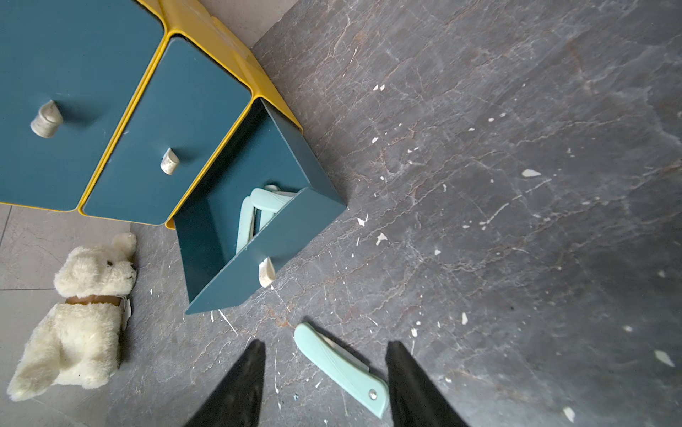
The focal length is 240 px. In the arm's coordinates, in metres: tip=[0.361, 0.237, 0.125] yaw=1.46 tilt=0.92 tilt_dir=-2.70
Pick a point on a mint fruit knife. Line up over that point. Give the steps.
Mint fruit knife: pixel (349, 372)
Spot straight below the gripper: (413, 321)
Error right in the image ≈ -0.054 m
Error up in the image ≈ -0.040 m
Image right, in the arm's axes = (cos(yaw), sin(yaw)) = (cos(1.46), sin(1.46)) = (0.111, 0.994)
Image up, in the arm's axes = (-sin(yaw), cos(yaw)) = (-0.994, 0.111)
Move = error right × image right + error up × image up = -0.054 × (0.111, 0.994) + (-0.040) × (-0.994, 0.111) = (0.034, -0.058) m
Goal = tip + move = (0.361, 0.237) + (0.034, -0.058) = (0.395, 0.179) m
Length of the move = √(0.034² + (-0.058)²) = 0.067 m
Lined up before moving (within 0.02 m)? 0.067 ≥ 0.02, so no
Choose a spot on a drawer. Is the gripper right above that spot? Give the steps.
Drawer: pixel (193, 103)
Spot straight below the gripper: (413, 321)
Error right in the image ≈ -0.134 m
Error up in the image ≈ 0.162 m
Image right, in the arm's axes = (cos(yaw), sin(yaw)) = (cos(1.46), sin(1.46)) = (0.111, 0.994)
Image up, in the arm's axes = (-sin(yaw), cos(yaw)) = (-0.994, 0.111)
Move = error right × image right + error up × image up = -0.134 × (0.111, 0.994) + 0.162 × (-0.994, 0.111) = (-0.176, -0.115) m
Goal = tip + move = (0.361, 0.237) + (-0.176, -0.115) = (0.185, 0.122) m
Length of the move = √((-0.176)² + (-0.115)²) = 0.210 m
Lined up (within 0.02 m)? 0.210 ≥ 0.02, so no
